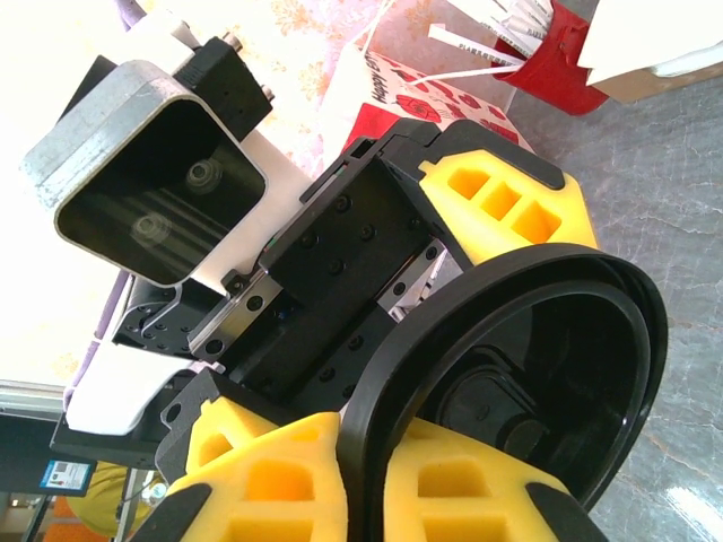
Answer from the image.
point (x=584, y=274) / the wall at (x=34, y=265) distance ... 31.2 inches
point (x=295, y=228) observed depth ... 5.6 inches
more distant: point (x=336, y=239) or the wall at (x=34, y=265) ... the wall at (x=34, y=265)
viewer distance to point (x=346, y=239) ... 5.9 inches
point (x=45, y=159) z distance from camera ... 3.8 inches
point (x=661, y=199) observed depth ... 16.4 inches
point (x=45, y=159)–point (x=336, y=239) distance ... 3.2 inches
